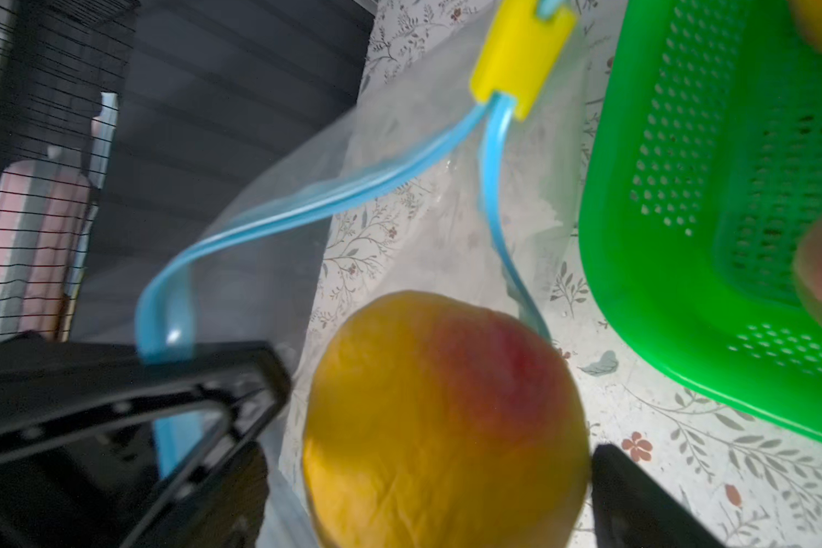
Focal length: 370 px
How far should I advance the hand so its fingertips are level with the green basket at pixel 746,128? Measure in millimetres. Roughly is fine. Return JSON. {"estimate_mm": 160}
how far is the green basket at pixel 746,128 off the gripper centerline, left or right? Measure in millimetres. Roughly is fine. Return JSON. Count right as positive. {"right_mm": 180}
As seen by the hand camera, should the hand move up or down to line up on the green basket at pixel 746,128? Return JSON. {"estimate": "up"}
